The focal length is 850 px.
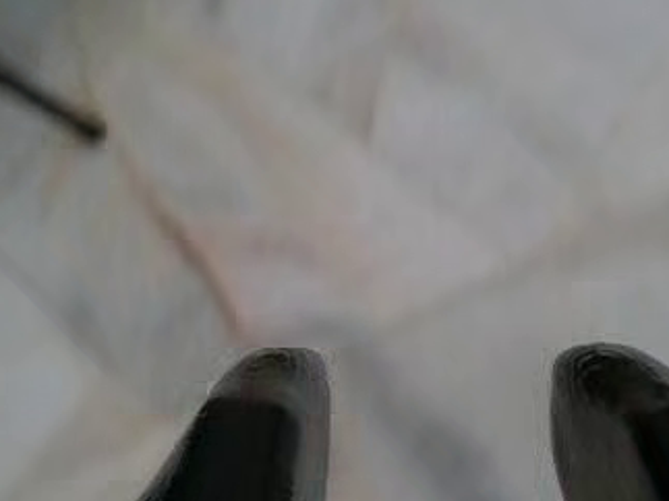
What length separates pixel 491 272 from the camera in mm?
723

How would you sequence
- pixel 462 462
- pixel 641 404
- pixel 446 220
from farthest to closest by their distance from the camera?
pixel 446 220 > pixel 462 462 > pixel 641 404

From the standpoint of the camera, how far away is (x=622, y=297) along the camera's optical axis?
689 millimetres

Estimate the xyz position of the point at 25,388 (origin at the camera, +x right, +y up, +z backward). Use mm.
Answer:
(-283, -126, -777)

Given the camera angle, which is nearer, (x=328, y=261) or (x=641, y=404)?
(x=641, y=404)

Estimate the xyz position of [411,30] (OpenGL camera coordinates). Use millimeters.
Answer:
(75, 214, -833)

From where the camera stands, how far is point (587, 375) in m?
0.089

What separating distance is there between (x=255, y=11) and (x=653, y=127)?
405mm

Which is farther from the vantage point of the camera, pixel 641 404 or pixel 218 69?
pixel 218 69

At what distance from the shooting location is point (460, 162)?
30.54 inches

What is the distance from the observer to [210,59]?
856mm

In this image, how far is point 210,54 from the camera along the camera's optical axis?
858 millimetres

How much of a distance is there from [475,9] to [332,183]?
0.226 m

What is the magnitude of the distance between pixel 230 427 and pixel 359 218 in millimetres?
698

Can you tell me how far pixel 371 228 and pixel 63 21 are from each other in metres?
0.407

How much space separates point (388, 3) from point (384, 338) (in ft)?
1.136

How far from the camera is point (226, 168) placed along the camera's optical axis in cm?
81.0

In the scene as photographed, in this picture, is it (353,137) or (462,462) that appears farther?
(353,137)

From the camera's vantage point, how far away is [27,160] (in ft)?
2.795

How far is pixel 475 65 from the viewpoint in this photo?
80.9 cm

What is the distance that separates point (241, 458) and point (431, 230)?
691mm

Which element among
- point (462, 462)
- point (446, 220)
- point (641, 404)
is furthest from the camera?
point (446, 220)

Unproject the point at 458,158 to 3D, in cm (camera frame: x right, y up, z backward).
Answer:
(11.4, 8.5, -77.7)
